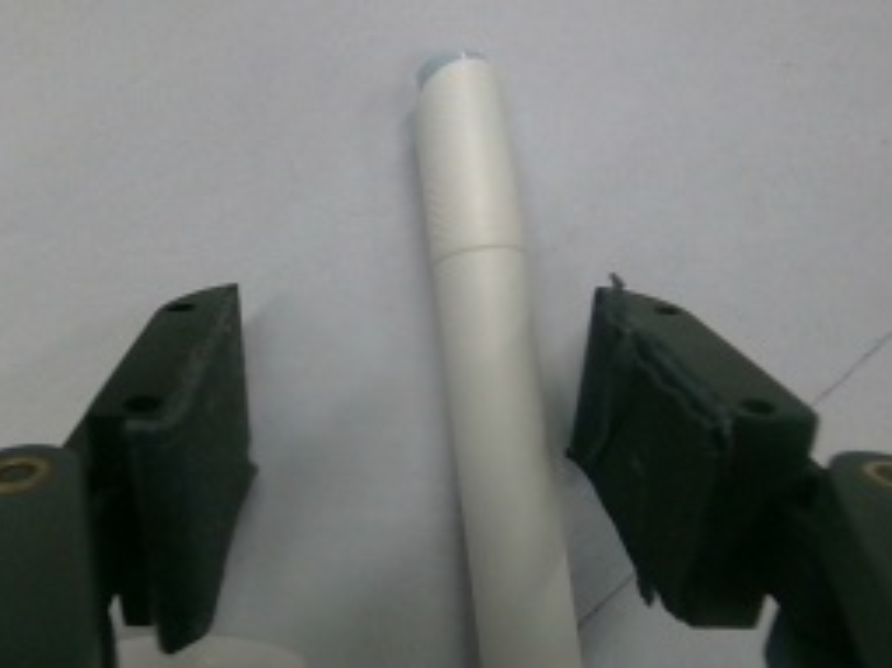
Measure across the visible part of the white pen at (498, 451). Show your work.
Real size: about 1.2 cm
Edge pixels: (457, 457), (547, 445)
Size in the image = sqrt((547 - 457)^2 + (457 - 445)^2) = 91 px
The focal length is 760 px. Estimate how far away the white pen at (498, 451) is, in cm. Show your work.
Distance from the camera = focal length * real size / size in the image = 760 * 1.2 / 91 = 10.0 cm
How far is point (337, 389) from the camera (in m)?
0.11
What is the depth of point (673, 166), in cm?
11.1
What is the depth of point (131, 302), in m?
0.11
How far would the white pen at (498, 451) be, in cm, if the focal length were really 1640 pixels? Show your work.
Distance from the camera = focal length * real size / size in the image = 1640 * 1.2 / 91 = 21.6 cm
